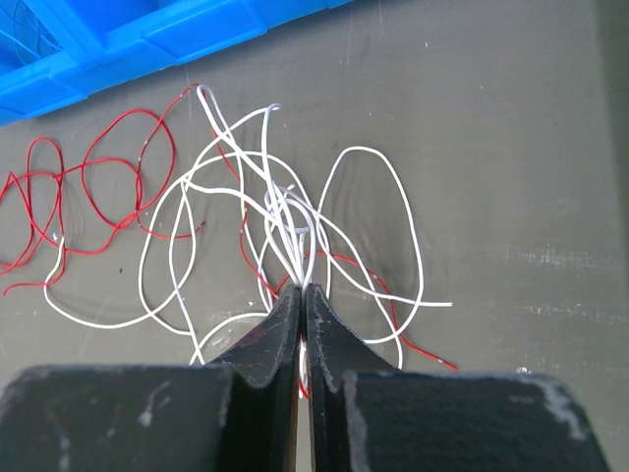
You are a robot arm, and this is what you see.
Along the camera's viewing axis, the surface at (423, 32) is 233 mm out.
The camera sees the surface at (585, 134) at a depth of 201 mm.
The estimated distance from the surface at (150, 355) to the surface at (50, 276) is 122 mm.
From the look of it, the surface at (334, 34) is 252 mm from the camera.
